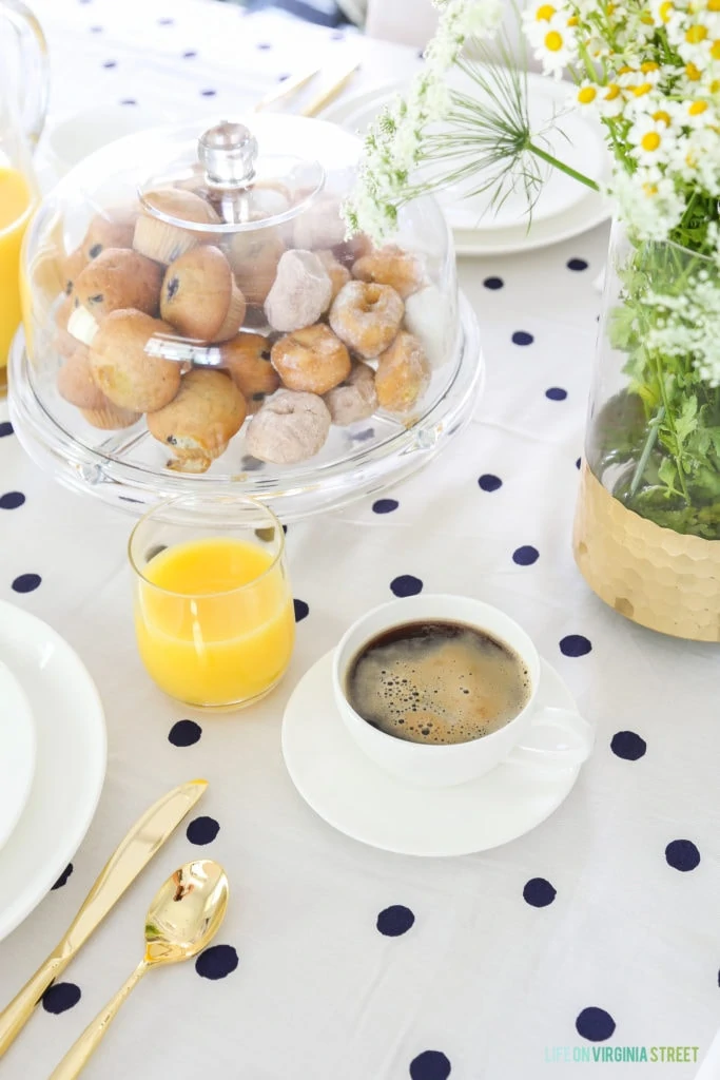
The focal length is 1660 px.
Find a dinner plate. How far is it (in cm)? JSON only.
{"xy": [510, 218], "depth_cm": 115.6}
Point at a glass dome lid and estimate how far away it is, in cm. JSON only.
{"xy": [234, 322], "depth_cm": 92.8}
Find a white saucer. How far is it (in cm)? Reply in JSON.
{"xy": [406, 804], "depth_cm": 79.9}
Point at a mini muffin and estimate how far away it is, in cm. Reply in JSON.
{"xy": [199, 419], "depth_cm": 91.9}
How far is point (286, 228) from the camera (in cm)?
95.3
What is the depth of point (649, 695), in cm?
87.0
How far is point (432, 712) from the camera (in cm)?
80.2
